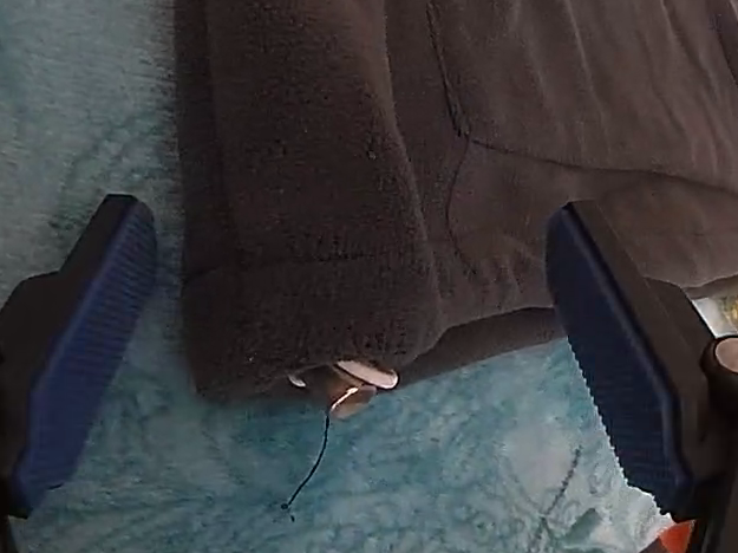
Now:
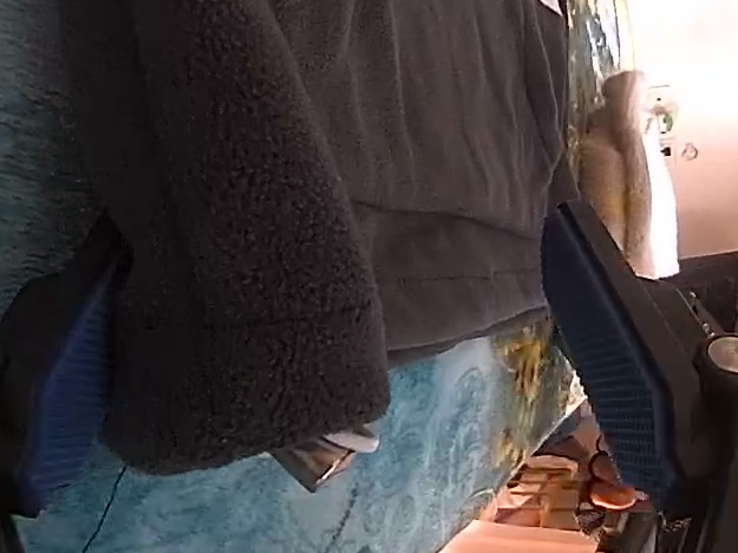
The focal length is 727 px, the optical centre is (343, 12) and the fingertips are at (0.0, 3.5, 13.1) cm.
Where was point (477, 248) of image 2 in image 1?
[686, 205]
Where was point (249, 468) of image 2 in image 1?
[463, 420]
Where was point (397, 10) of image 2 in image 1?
out of view
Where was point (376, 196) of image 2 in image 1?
[568, 155]
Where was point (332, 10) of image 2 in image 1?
out of view
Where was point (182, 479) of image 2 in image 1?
[387, 427]
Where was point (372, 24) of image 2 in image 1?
out of view
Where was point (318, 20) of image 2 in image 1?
out of view
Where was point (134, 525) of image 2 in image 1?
[344, 471]
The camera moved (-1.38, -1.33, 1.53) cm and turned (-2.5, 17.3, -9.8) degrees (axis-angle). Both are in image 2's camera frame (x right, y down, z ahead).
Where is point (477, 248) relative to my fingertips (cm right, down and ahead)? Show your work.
Match in image 1: (686, 205)
Lens distortion: too large to triangulate
Estimated depth ≈ 26.0 cm
Right of the camera ≈ 5.0 cm
Down from the camera ≈ 8.9 cm
Offset = (right, down, depth) − fingertips = (5.0, 8.9, 26.0) − (0.0, 3.5, 13.1) = (5.0, 5.4, 12.9) cm
Between the fingers? no
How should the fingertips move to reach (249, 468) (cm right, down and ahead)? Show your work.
Match in image 1: (463, 420)
Lens distortion: too large to triangulate
Estimated depth ≈ 14.7 cm
Right of the camera ≈ -2.2 cm
Down from the camera ≈ 10.8 cm
Offset = (right, down, depth) − fingertips = (-2.2, 10.8, 14.7) − (0.0, 3.5, 13.1) = (-2.2, 7.3, 1.6) cm
Between the fingers? no
